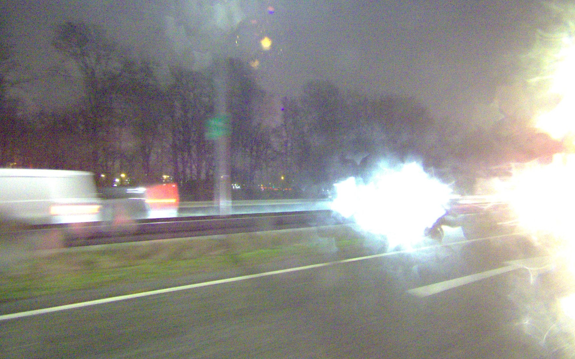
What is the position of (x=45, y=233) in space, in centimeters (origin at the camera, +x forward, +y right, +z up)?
(456, -370, -79)

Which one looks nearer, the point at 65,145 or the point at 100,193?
the point at 100,193

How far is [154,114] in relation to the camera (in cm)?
1910

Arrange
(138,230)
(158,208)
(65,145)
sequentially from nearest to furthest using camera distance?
(138,230)
(158,208)
(65,145)

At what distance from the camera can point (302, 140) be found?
39709 millimetres

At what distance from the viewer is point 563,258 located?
5.97m

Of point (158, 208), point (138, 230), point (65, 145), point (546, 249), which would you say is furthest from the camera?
point (65, 145)

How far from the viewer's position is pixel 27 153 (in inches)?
681

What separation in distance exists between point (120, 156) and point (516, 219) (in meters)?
21.1

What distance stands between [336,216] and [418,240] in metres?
2.13

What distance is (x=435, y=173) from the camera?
1226 inches

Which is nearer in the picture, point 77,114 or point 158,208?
point 158,208

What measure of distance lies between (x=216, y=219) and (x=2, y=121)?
28.4m

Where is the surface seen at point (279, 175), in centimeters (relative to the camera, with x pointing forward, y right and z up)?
(2236, -61, 29)

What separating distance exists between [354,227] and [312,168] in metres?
21.9

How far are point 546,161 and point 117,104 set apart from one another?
262ft

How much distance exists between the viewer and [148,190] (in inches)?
456

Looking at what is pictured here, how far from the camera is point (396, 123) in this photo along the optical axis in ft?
103

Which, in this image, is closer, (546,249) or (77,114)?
(546,249)

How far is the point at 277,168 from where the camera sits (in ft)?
76.8

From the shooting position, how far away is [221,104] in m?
6.26

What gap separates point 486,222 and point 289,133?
35.1 m

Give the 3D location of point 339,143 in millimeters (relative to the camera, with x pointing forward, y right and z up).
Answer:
(29168, 5092, 3453)
